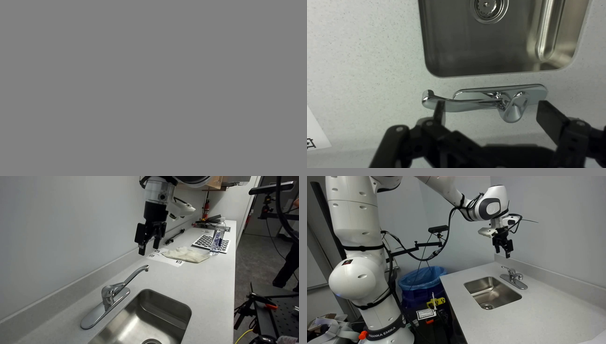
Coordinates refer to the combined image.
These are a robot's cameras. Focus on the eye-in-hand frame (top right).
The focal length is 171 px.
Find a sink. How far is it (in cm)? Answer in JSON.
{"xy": [498, 51], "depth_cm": 55.1}
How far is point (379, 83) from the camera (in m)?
0.42
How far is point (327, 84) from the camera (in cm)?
40.2
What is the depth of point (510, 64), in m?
0.54
